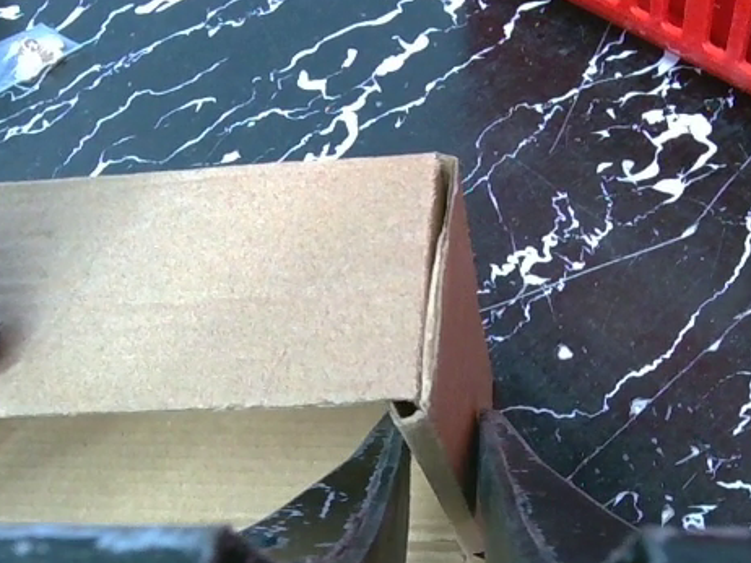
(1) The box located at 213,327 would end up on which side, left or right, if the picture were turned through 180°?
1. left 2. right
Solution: 2.
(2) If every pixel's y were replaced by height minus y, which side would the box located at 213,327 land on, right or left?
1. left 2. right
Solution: 1.
